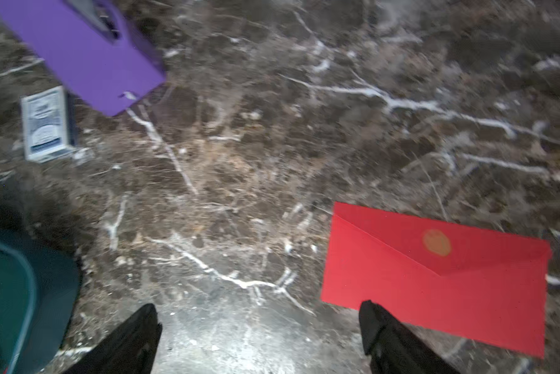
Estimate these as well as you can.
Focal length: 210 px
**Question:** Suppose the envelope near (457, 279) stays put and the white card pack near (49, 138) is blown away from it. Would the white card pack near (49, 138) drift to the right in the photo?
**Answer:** No.

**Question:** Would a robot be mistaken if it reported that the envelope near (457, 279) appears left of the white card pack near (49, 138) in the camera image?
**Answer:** Yes.

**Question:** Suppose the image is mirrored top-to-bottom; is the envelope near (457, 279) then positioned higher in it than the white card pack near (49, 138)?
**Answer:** Yes.

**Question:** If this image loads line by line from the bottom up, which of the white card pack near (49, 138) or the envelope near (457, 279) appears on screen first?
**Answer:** The envelope.

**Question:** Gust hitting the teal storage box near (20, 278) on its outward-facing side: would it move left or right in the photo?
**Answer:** Right.

